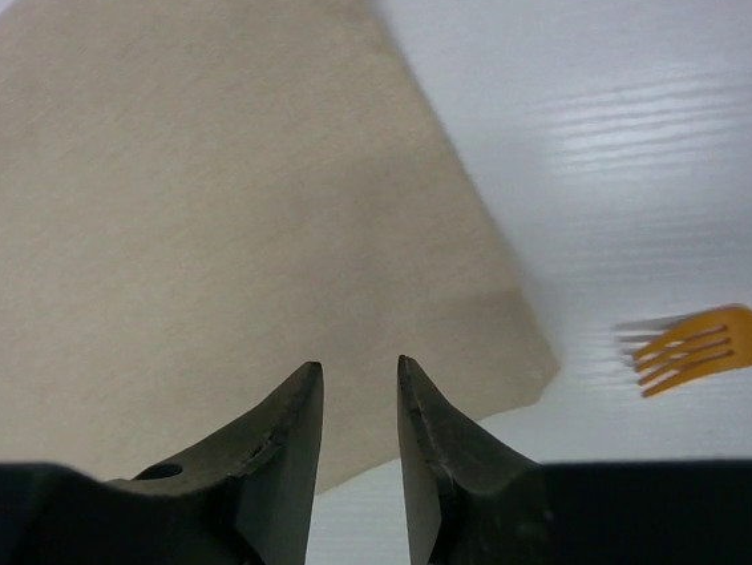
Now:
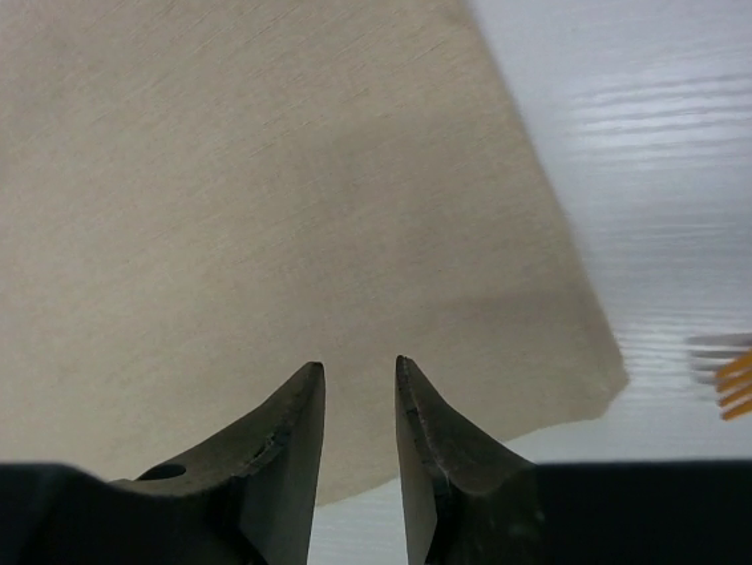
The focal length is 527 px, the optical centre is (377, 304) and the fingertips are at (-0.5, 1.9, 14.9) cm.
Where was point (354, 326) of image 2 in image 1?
[309, 331]
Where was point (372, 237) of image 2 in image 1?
[321, 248]
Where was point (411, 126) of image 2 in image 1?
[348, 145]
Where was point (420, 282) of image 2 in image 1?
[367, 287]
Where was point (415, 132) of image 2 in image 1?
[351, 150]
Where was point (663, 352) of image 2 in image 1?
[587, 340]
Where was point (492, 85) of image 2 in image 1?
[415, 104]
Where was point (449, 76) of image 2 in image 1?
[378, 99]
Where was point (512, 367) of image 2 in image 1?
[454, 361]
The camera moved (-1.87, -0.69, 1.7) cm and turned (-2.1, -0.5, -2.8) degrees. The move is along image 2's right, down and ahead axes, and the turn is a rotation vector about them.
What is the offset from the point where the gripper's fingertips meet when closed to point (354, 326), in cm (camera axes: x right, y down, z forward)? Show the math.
Same point in image 1: (309, 331)
Lens distortion: small
Corrected for the turn = (309, 331) rotated by (2.1, 0.5, 2.8) degrees = (313, 308)
Shift in x = 313 - 354 = -41 px
Pixels from centre = 313 - 377 = -64 px
Depth = (focal length * move right - pixels from centre * move ahead) / shift = (527 * (-1.87) - (-64) * 1.7) / (-41) = (-985.49 - (-108.8)) / (-41) = -876.69 / (-41) = 21.4 cm
Right of the camera = (x - centre x) * depth / focal length = (354 - 377) * 21.4 / 527 = -0.9 cm
Down from the camera = (y - centre y) * depth / focal length = (326 - 304) * 21.4 / 527 = 0.9 cm
Offset = (right, down, depth) - fingertips = (-0.9, 0.9, 21.4) - (-0.5, 1.9, 14.9) = (-0.4, -1.0, 6.5) cm
Between the fingers? no
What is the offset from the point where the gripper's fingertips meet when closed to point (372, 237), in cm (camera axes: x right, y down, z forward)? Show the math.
Same point in image 1: (321, 248)
Lens distortion: small
Corrected for the turn = (321, 248) rotated by (2.1, 0.5, 2.8) degrees = (329, 226)
Shift in x = 329 - 372 = -43 px
Pixels from centre = 329 - 377 = -48 px
Depth = (focal length * move right - pixels from centre * move ahead) / shift = (527 * (-1.87) - (-48) * 1.7) / (-43) = (-985.49 - (-81.6)) / (-43) = -903.89 / (-43) = 21.0 cm
Right of the camera = (x - centre x) * depth / focal length = (372 - 377) * 21.0 / 527 = -0.2 cm
Down from the camera = (y - centre y) * depth / focal length = (237 - 304) * 21.0 / 527 = -2.7 cm
Offset = (right, down, depth) - fingertips = (-0.2, -2.7, 21.0) - (-0.5, 1.9, 14.9) = (0.3, -4.6, 6.1) cm
Between the fingers? no
